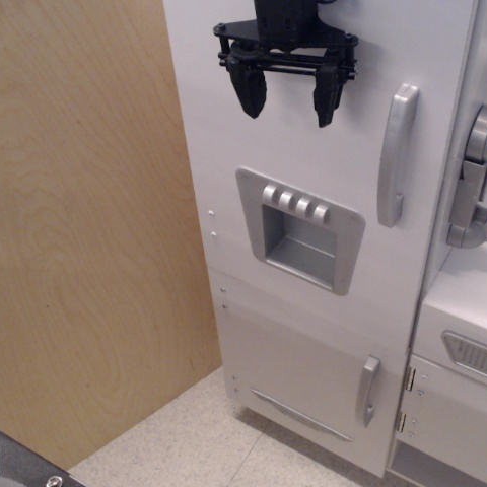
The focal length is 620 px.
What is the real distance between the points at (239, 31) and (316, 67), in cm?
5.9
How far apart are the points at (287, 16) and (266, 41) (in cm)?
2.6
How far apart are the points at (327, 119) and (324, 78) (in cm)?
3.6
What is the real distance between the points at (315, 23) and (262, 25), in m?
0.041
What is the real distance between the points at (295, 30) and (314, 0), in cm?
3.8
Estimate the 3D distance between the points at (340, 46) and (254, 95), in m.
0.084
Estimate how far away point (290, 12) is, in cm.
39.8
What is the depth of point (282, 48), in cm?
41.8
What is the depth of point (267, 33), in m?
0.416
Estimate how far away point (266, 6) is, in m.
0.400
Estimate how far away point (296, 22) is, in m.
0.405
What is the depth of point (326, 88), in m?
0.431
